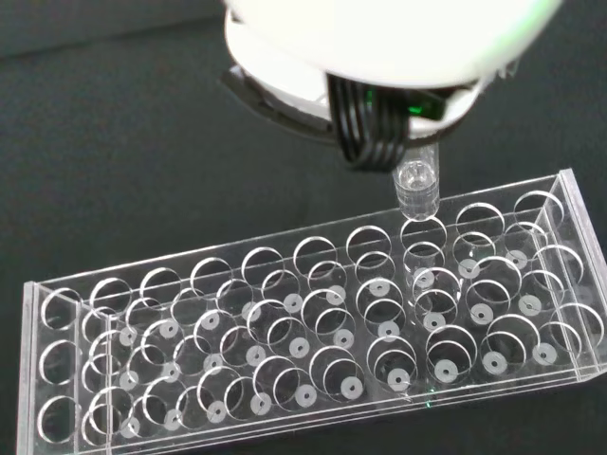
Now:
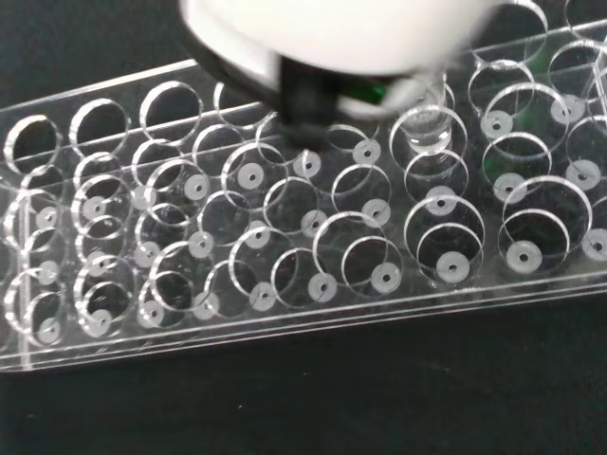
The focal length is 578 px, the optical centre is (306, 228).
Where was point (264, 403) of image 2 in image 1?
out of view
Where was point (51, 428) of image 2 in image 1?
out of view
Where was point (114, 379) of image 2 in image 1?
out of view
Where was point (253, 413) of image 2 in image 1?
out of view
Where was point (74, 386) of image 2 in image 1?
out of view
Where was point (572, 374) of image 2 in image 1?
out of view
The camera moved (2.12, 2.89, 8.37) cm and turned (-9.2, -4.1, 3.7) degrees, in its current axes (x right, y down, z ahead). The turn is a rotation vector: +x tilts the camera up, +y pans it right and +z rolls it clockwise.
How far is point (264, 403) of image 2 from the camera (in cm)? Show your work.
Same point in image 1: out of view, so can't triangulate
Depth by eye ≈ 21.6 cm
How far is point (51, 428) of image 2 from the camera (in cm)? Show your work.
Same point in image 1: out of view, so can't triangulate
Depth by eye ≈ 23.8 cm
